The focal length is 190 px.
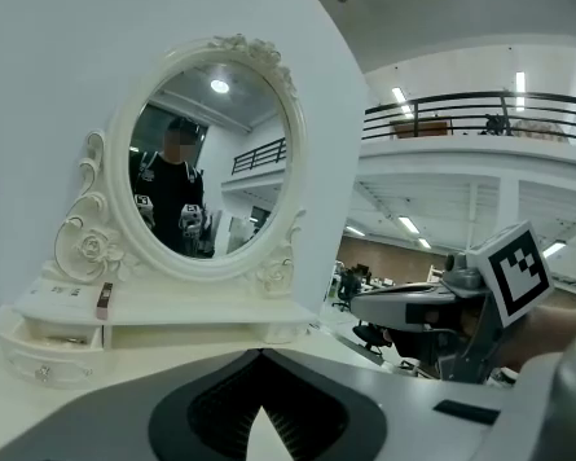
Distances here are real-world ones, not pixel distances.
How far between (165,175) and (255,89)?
1.227 feet

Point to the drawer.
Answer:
(44,348)

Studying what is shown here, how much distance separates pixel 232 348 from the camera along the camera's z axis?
416mm

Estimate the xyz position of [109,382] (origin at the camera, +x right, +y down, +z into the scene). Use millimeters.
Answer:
(-278, 238, 173)

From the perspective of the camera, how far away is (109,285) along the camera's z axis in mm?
293

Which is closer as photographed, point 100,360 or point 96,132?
point 100,360

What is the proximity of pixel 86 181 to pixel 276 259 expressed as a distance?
1.780ft

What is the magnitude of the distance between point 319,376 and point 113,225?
1.478ft

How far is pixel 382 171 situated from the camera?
9.142 feet

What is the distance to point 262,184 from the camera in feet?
1.95

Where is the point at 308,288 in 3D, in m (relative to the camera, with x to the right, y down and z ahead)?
(0.088, 0.232, 0.776)

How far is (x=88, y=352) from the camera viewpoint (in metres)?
0.15

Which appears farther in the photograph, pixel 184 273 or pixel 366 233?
pixel 366 233

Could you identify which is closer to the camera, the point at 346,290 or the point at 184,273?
the point at 184,273

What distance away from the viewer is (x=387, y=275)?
4787 millimetres

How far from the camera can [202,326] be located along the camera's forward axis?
17.66 inches

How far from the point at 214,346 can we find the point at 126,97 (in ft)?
1.99

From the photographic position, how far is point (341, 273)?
4764 mm
